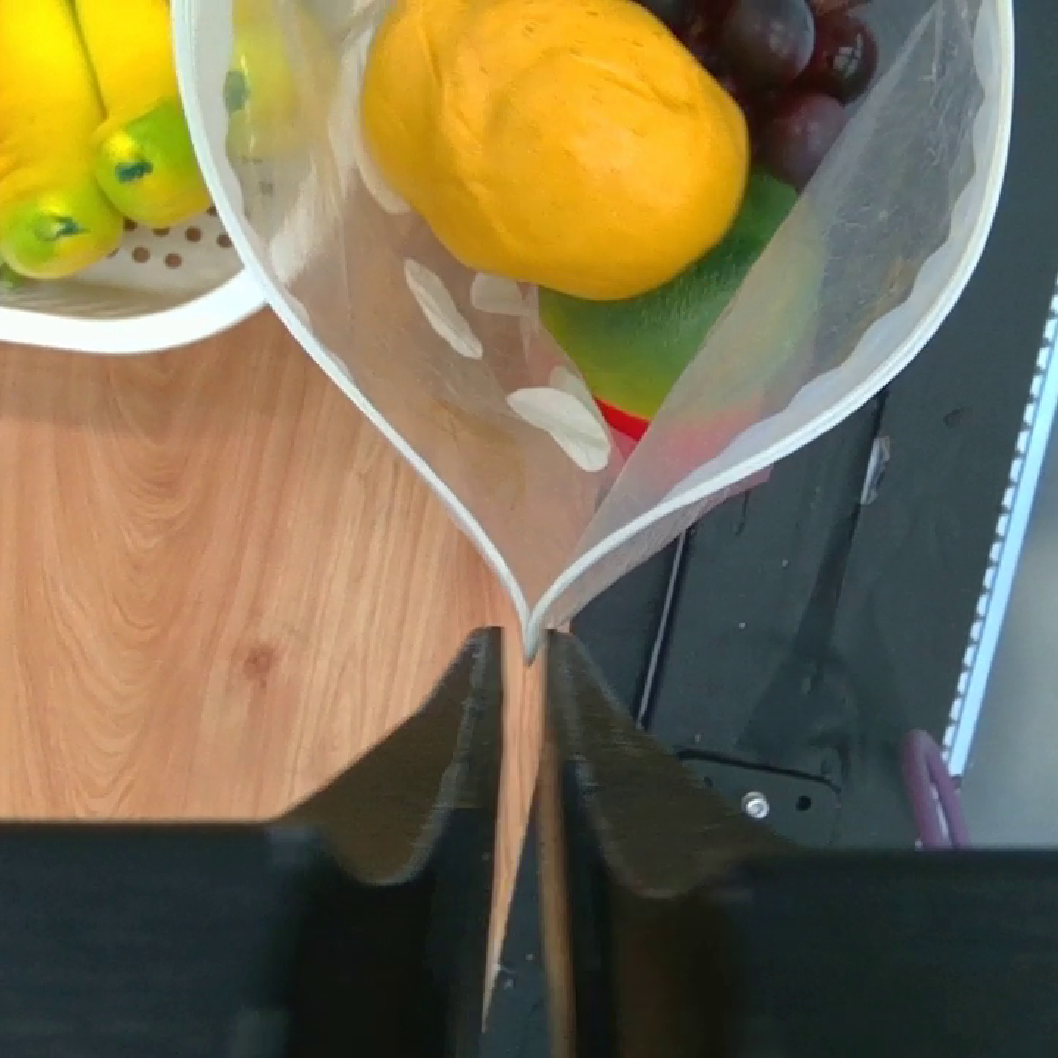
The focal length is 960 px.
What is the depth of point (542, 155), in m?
0.181
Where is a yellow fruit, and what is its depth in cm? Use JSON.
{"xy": [557, 141], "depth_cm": 18.0}
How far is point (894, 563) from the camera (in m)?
0.370
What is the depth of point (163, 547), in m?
0.365
